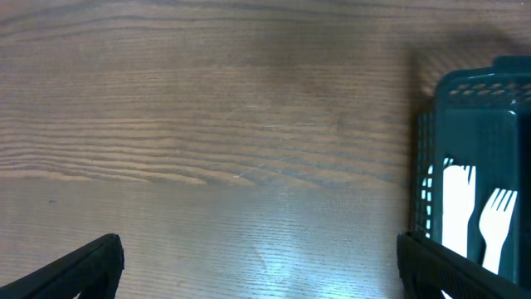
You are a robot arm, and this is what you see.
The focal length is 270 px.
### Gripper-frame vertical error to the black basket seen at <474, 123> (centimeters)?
2.6 centimeters down.

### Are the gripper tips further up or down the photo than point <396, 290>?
Up.

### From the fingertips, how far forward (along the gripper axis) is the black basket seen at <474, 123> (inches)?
7.6 inches.

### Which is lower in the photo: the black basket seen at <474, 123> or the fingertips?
The fingertips.

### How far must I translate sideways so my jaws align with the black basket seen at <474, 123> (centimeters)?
21.8 centimeters to the right.

